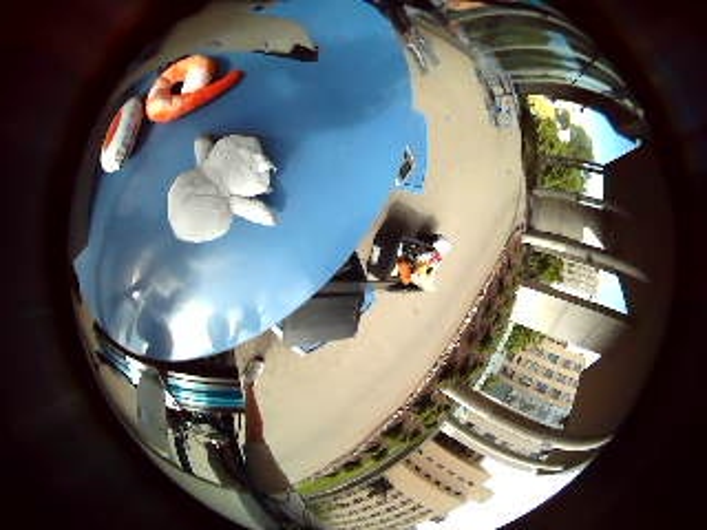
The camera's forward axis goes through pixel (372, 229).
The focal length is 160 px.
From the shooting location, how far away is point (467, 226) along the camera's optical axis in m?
2.360

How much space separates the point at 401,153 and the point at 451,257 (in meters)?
2.250

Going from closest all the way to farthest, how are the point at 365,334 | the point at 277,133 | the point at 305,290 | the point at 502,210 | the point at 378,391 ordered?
the point at 277,133, the point at 305,290, the point at 365,334, the point at 378,391, the point at 502,210

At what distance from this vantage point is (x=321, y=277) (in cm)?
29.7

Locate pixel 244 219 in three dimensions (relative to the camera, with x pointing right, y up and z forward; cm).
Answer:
(-17.8, 3.6, 20.0)

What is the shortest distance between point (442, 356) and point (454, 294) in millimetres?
2111

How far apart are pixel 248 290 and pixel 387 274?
3.041ft

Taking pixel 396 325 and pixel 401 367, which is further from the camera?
pixel 401 367

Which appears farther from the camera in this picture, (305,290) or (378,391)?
(378,391)

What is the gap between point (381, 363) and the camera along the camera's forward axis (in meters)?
1.893

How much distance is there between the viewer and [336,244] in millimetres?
301

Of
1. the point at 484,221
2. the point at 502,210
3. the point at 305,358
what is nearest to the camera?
the point at 305,358

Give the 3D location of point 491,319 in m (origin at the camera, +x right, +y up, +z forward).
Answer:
(3.945, -2.392, 4.309)

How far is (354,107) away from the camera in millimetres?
251

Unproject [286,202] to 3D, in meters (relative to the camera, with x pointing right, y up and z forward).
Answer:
(-0.126, 0.065, 0.231)

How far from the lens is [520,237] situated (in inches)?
205.83

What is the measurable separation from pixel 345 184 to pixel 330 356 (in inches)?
63.09

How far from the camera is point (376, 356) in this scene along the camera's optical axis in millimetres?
1784

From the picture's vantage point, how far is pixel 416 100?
4.078ft

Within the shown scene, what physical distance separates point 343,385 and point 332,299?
1710 mm

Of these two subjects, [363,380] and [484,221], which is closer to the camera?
[363,380]

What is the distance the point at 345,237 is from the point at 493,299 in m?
5.832

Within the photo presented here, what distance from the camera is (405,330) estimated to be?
200.0 centimetres
